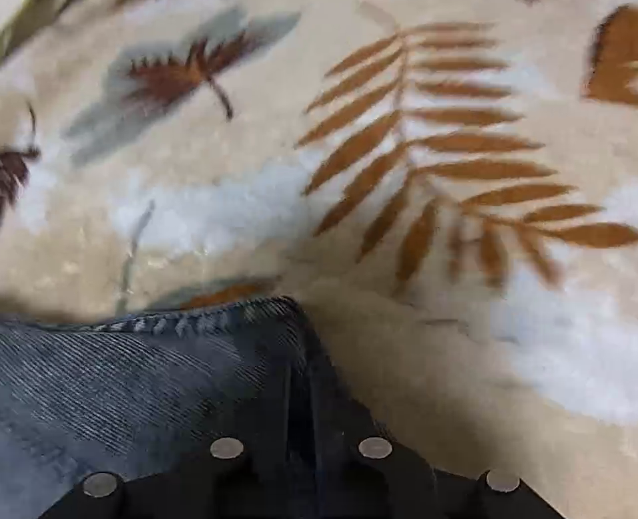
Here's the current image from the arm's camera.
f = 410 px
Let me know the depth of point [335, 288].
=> 156 millimetres
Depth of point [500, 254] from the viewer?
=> 146 millimetres
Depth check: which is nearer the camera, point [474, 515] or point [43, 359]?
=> Point [474, 515]
